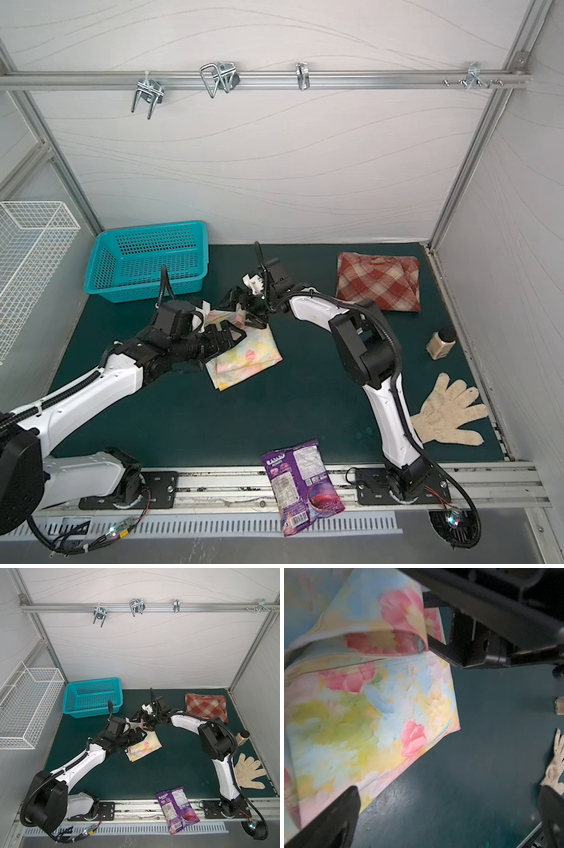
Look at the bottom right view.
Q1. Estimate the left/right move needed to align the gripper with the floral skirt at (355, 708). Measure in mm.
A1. left by 73

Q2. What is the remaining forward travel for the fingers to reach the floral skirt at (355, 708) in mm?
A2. 71

